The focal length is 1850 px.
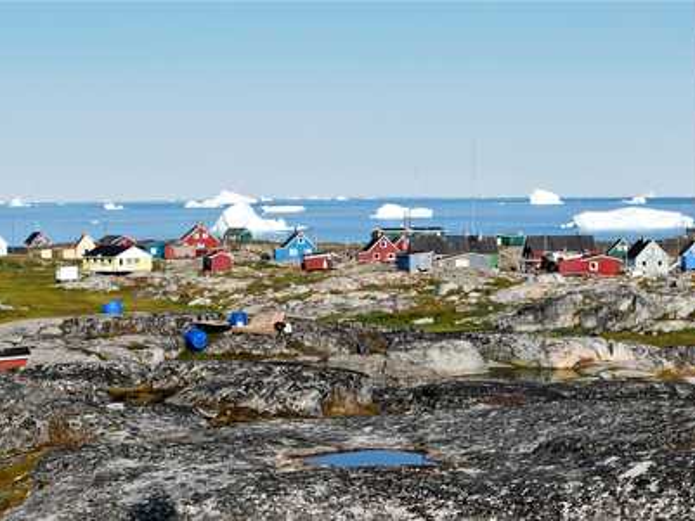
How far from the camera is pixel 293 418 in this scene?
2442 inches

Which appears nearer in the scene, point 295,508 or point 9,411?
point 295,508

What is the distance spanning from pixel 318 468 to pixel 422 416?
1081 cm

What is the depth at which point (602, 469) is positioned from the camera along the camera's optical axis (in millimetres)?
43723

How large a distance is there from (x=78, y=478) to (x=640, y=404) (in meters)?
16.9

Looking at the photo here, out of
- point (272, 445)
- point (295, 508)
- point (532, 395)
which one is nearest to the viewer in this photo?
point (295, 508)

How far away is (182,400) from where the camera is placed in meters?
66.1

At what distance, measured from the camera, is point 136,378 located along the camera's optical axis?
7414 cm

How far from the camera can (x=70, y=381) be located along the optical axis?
70934mm

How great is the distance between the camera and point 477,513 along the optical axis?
136ft

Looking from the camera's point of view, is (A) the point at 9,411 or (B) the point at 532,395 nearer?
(A) the point at 9,411

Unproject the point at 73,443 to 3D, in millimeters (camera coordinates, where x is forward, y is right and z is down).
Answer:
(52578, -7819, 5268)

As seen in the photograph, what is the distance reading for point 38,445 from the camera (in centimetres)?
5333

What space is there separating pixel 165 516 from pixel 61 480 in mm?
5534

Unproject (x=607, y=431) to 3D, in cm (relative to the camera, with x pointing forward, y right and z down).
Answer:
(4875, 663, 442)

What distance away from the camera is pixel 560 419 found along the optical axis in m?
51.5

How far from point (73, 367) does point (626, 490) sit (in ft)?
121

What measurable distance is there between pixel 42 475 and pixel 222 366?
2518 cm

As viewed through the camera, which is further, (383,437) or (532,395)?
(532,395)

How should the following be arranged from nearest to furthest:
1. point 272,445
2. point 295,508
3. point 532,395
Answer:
point 295,508, point 272,445, point 532,395

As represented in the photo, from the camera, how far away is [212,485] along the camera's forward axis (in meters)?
43.7

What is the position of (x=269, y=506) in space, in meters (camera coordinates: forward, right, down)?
(41.85, -1.76, 5.55)

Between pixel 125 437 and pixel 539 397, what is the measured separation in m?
17.7
